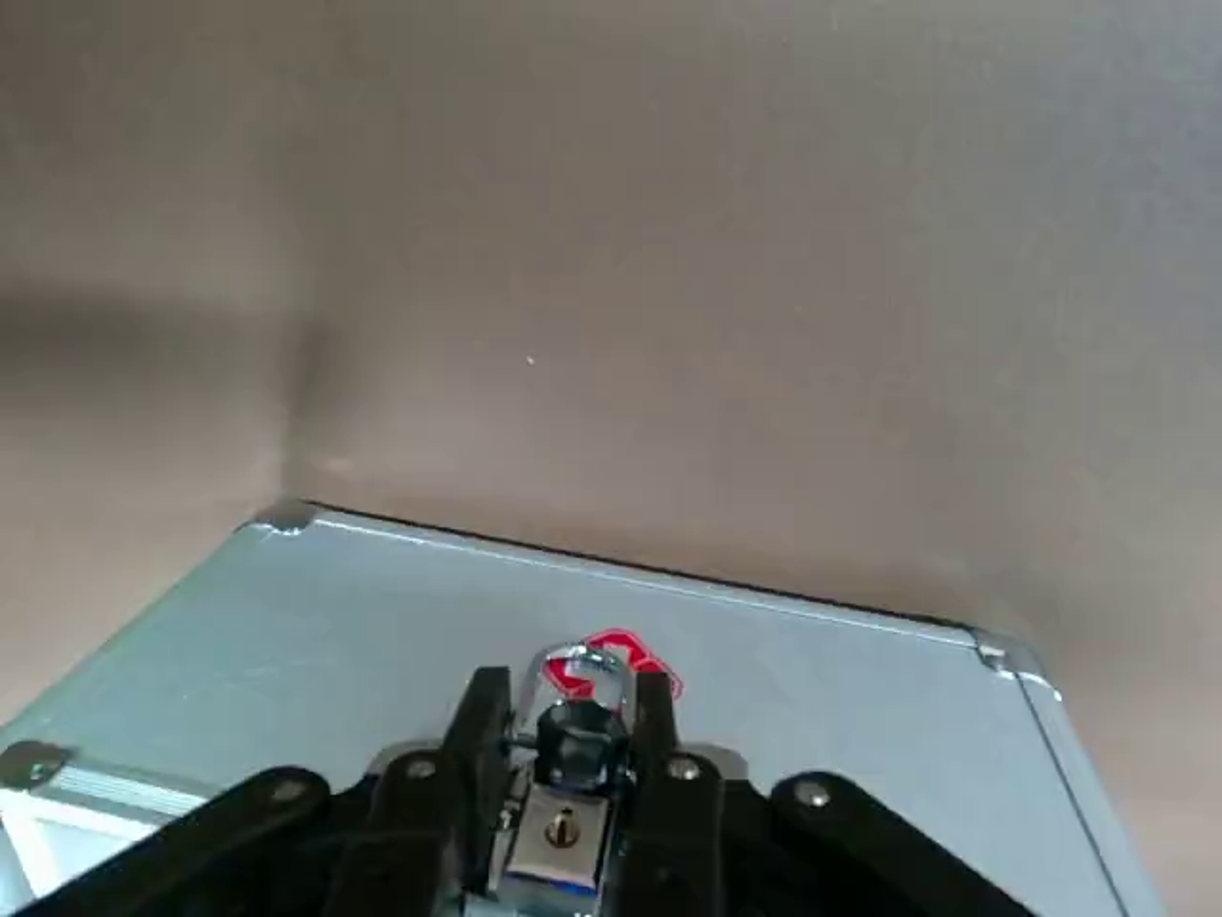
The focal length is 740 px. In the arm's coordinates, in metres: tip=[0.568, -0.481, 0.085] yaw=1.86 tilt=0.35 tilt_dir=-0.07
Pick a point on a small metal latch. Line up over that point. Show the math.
Small metal latch: pixel (558, 841)
Going straight down, the gripper lands at: (575, 709)
Gap right in the picture ≈ 0.004 m
Gap up in the picture ≈ 0.004 m
Picture right, in the arm's axes = (cos(yaw), sin(yaw)) = (cos(1.86), sin(1.86)) = (-0.285, 0.958)
Picture up, in the arm's axes = (-sin(yaw), cos(yaw)) = (-0.958, -0.285)
Move = gap right × picture right + gap up × picture up = 0.004 × (-0.285, 0.958) + 0.004 × (-0.958, -0.285) = (-0.005, 0.003) m
Goal = tip + move = (0.568, -0.481) + (-0.005, 0.003) = (0.563, -0.478) m
Distance to move = √((-0.005)² + 0.003²) = 0.006 m
Lined up already (within 0.02 m)? 0.006 < 0.02, so yes
